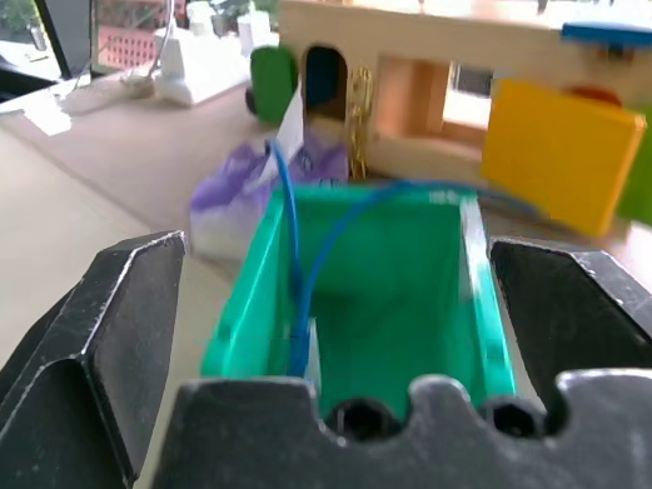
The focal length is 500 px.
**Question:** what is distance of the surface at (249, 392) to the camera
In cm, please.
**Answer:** Approximately 5.4 cm

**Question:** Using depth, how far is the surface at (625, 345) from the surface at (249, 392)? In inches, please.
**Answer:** Approximately 1.9 in

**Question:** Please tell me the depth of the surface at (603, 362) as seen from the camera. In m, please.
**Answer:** Approximately 0.070 m

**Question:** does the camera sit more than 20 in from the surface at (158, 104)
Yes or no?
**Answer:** Yes

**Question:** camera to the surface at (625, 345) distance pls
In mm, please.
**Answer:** Approximately 66 mm

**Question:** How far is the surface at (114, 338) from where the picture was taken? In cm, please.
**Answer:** Approximately 6.4 cm

